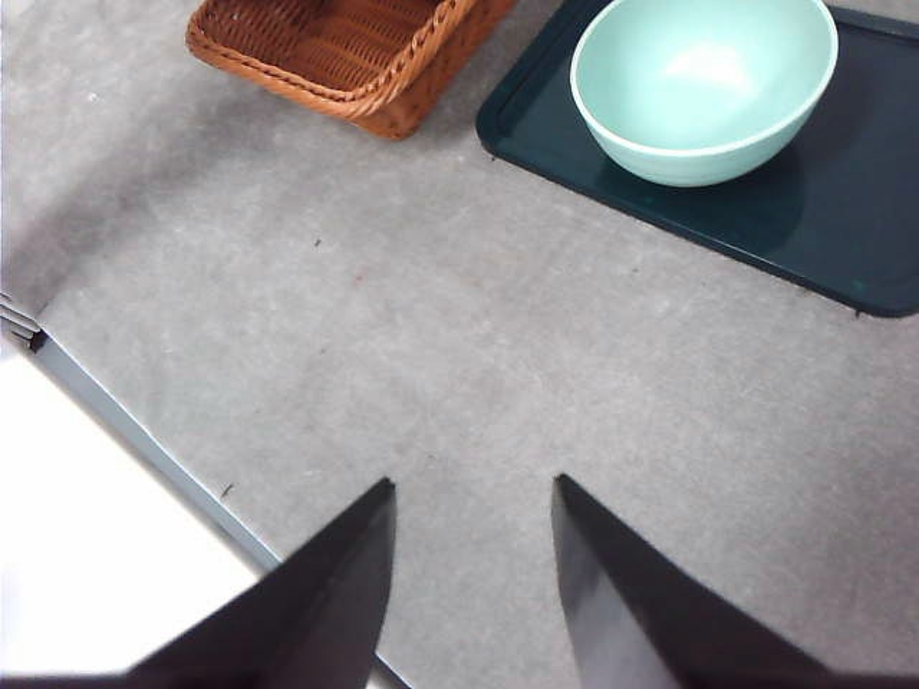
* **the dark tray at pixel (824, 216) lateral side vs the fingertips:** right
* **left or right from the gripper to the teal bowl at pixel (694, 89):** right
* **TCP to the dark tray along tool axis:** 8.4 inches
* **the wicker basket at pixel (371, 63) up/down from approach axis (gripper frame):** 3.5 inches up
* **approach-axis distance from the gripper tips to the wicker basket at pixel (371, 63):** 15.2 inches
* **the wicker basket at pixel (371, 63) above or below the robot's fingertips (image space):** above
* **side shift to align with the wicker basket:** 2.7 inches left
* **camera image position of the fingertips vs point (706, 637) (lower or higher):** higher
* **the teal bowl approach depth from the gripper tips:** 11.4 inches
